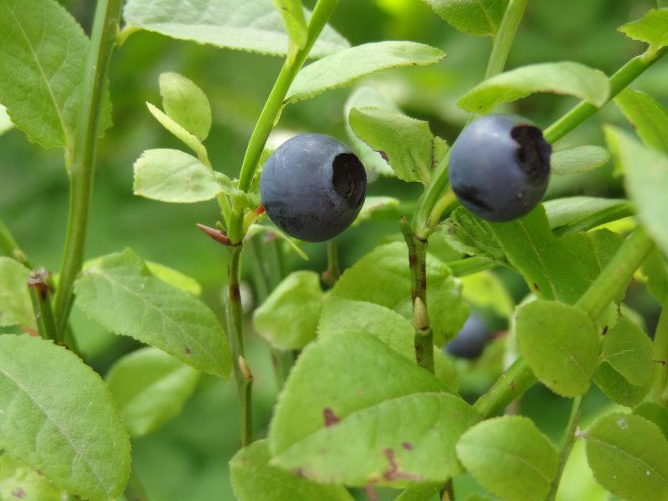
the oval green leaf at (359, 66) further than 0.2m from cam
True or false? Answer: False
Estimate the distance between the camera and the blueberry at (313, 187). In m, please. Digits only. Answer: 0.103
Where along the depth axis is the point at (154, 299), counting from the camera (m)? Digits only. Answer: 0.109
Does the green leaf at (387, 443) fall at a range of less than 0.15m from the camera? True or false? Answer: True
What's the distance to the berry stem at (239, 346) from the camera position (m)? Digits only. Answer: 0.112
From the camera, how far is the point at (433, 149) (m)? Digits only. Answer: 0.106
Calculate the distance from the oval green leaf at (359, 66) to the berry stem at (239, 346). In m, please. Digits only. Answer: 0.026
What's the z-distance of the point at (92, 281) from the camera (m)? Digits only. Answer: 0.111
